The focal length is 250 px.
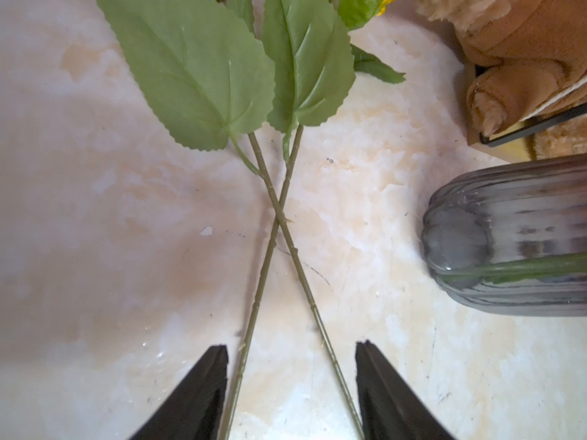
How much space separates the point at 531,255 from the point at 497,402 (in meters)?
0.151

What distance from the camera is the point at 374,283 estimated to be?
0.604 ft

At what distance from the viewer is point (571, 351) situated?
0.861 feet

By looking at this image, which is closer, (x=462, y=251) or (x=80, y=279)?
(x=80, y=279)

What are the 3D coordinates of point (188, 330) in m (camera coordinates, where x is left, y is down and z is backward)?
(0.057, 0.056, -0.135)

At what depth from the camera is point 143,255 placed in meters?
0.132

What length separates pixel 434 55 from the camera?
24.7 cm

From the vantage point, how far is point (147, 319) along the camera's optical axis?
128 millimetres

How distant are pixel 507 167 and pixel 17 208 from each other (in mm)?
280

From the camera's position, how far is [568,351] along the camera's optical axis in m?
0.261

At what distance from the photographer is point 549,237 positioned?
0.134 m

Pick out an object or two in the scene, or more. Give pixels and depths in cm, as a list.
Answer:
- plush toy (529, 57): 20.1 cm
- table (68, 228): 12.1 cm
- purple vase (529, 235): 14.1 cm

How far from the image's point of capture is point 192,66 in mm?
124

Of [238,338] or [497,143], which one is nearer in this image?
[238,338]

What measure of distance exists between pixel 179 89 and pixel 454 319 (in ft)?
0.833

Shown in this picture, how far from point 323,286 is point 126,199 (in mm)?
128

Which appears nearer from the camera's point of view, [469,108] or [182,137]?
[182,137]

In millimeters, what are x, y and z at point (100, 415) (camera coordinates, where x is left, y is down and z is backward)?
(91, 86, -116)
